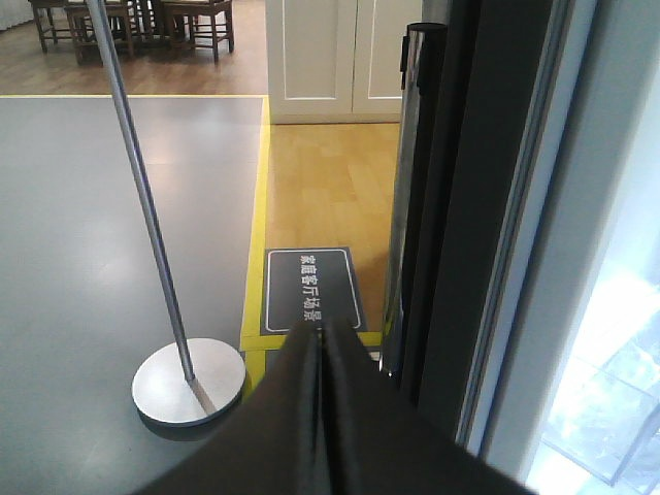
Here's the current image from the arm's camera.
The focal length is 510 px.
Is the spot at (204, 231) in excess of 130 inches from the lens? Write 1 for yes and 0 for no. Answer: 0
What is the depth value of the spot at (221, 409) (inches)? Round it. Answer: 48 inches
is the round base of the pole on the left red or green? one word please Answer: white
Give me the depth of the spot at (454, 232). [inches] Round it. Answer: 13 inches
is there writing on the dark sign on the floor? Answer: yes, white chinese characters
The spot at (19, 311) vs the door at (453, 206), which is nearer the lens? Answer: the door at (453, 206)
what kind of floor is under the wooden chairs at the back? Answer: a brown, wood-look floor
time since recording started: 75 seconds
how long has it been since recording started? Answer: 75 seconds
